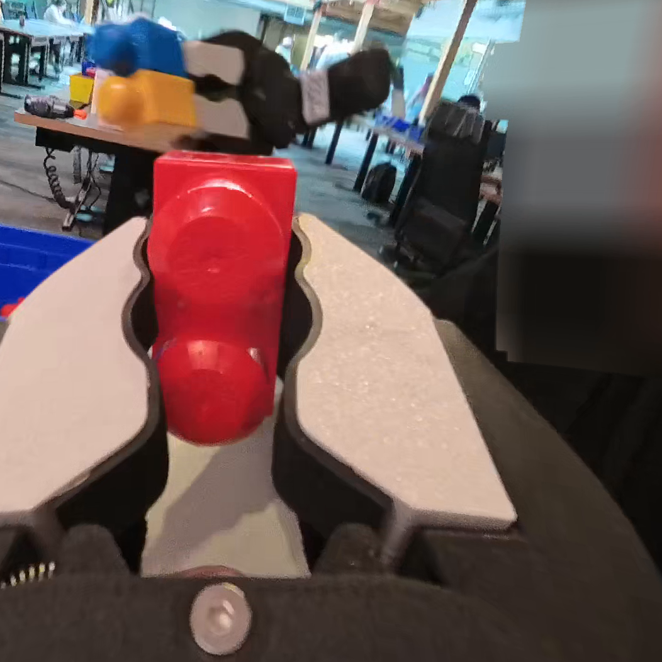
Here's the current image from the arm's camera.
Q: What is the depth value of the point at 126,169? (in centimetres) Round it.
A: About 168 centimetres from the camera.
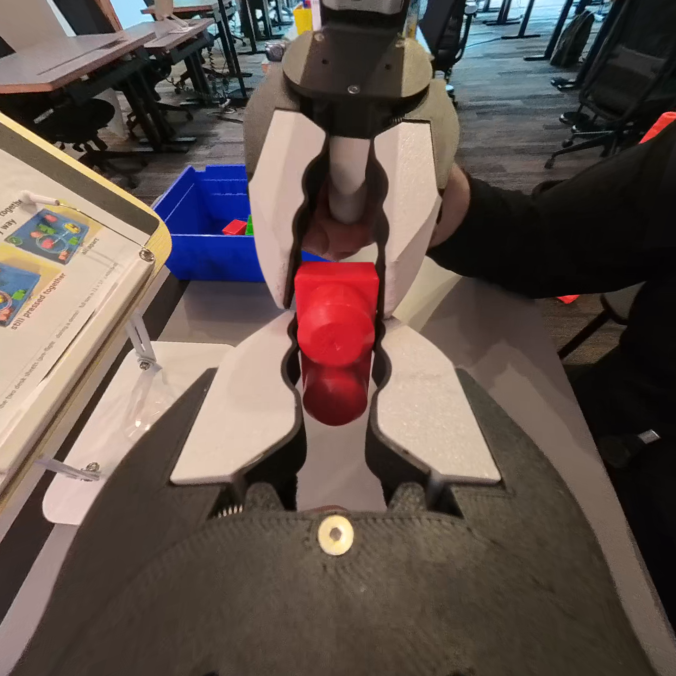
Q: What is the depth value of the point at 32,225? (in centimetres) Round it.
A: About 23 centimetres from the camera.
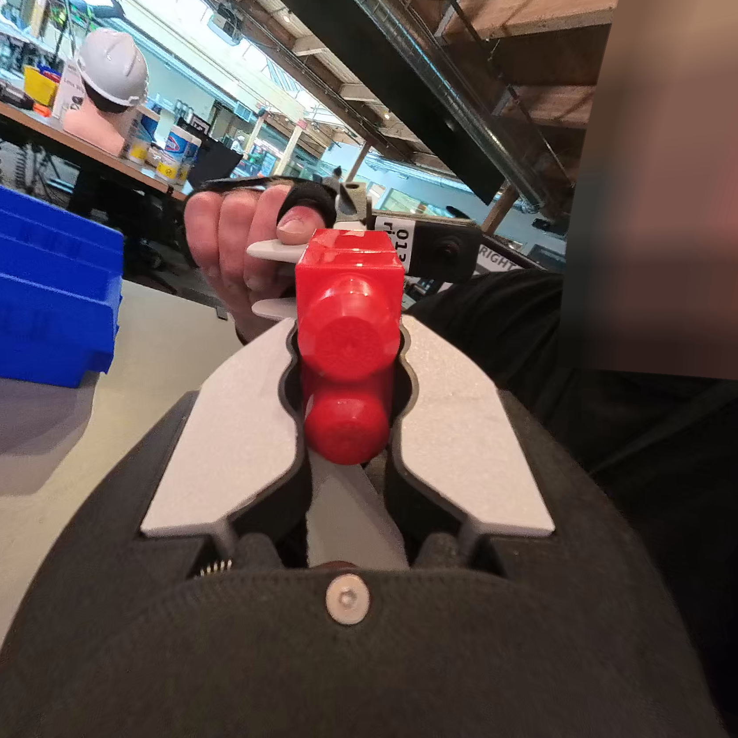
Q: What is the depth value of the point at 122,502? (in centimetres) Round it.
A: About 6 centimetres from the camera.
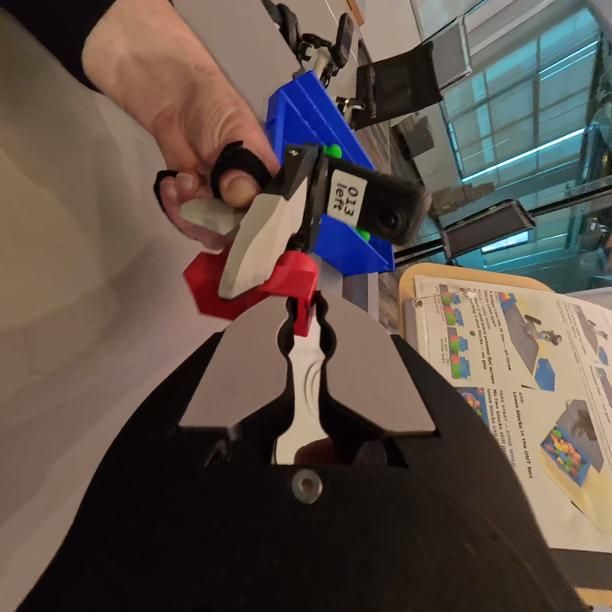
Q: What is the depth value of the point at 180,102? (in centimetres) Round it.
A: About 17 centimetres from the camera.
